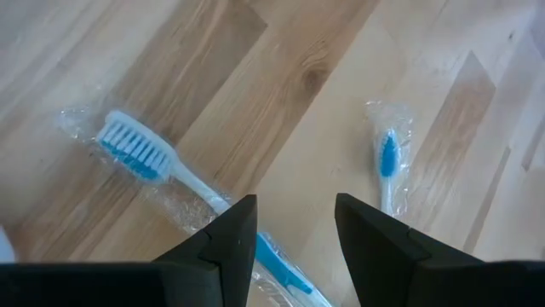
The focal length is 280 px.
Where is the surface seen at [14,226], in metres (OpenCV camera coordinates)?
(-0.096, 0.026, 0.101)

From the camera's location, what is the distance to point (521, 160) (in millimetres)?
256

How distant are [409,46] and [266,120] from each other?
120mm

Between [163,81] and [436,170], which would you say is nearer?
[163,81]

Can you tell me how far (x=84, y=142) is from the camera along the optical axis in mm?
110

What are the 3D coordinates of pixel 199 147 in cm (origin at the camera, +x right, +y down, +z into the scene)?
(-3.5, -0.4, 12.9)

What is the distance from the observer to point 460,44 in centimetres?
21.0

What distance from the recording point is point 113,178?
11.4 cm

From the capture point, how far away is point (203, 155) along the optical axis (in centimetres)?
13.0

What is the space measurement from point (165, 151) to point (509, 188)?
294mm

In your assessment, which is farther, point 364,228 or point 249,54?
point 249,54

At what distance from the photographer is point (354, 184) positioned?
0.170m

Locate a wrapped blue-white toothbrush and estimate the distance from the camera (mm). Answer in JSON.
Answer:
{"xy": [140, 153], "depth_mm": 108}

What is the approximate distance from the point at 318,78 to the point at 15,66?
0.133m

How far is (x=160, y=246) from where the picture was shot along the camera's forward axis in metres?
0.123

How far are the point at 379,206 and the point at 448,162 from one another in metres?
0.077

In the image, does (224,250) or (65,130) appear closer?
(224,250)

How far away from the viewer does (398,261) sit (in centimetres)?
6.4
